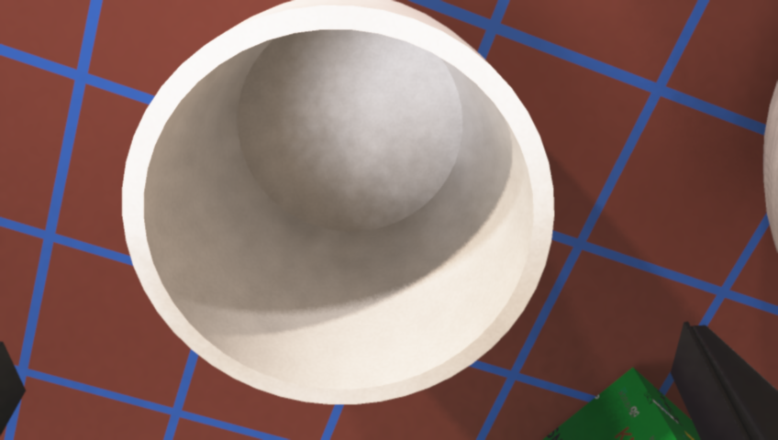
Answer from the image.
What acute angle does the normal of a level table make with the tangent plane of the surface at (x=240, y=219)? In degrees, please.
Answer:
about 5°
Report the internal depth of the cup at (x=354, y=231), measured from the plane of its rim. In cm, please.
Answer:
about 7.8 cm
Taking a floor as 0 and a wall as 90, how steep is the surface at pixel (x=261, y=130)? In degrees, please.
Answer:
about 0°
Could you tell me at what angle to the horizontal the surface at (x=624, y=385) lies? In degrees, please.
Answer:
about 90°
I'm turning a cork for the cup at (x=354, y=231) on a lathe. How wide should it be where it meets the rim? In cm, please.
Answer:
about 7.9 cm
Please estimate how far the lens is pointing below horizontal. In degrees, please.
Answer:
about 68°
